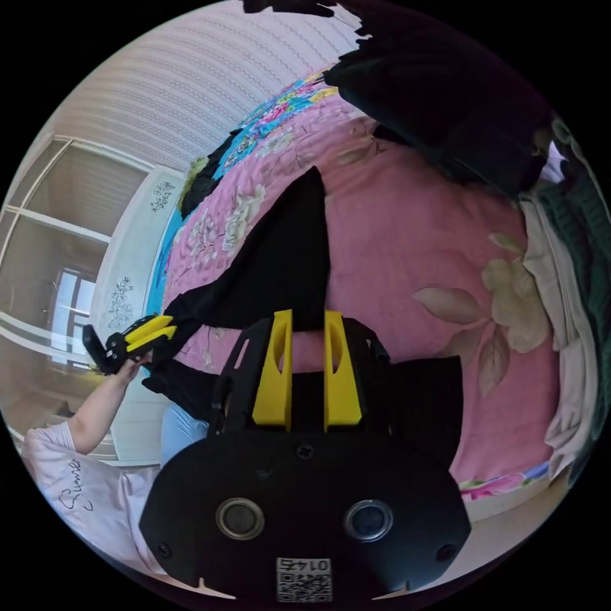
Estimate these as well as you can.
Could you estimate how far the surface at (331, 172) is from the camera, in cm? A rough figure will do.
23 centimeters
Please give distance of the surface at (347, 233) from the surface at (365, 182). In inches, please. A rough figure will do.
3 inches
